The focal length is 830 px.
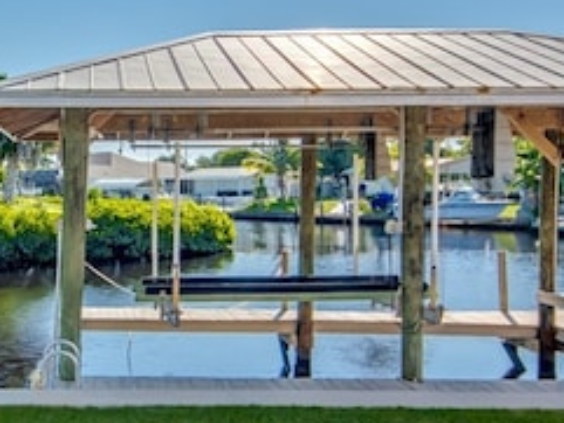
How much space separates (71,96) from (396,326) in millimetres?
5505

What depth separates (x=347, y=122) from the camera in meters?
10.0

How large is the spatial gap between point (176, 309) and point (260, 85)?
2.56 meters

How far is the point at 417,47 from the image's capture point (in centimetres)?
957

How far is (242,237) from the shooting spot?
4403 centimetres

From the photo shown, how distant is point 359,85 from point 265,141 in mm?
3591

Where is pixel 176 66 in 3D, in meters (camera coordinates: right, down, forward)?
(-1.04, -1.41, 8.14)

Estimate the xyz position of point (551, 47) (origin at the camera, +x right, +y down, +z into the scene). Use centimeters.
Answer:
(274, -171, 978)

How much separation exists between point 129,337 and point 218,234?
18.0 metres

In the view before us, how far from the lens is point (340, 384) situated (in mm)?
7897

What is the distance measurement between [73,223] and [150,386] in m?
1.69

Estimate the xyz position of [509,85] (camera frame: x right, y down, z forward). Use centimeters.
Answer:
(190, -108, 795)

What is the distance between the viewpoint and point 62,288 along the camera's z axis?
7.58 metres

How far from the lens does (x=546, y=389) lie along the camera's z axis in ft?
26.3

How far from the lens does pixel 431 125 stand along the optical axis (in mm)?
10320

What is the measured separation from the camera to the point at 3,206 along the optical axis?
2876 cm

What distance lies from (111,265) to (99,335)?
600 inches

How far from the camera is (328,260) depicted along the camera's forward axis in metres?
27.8
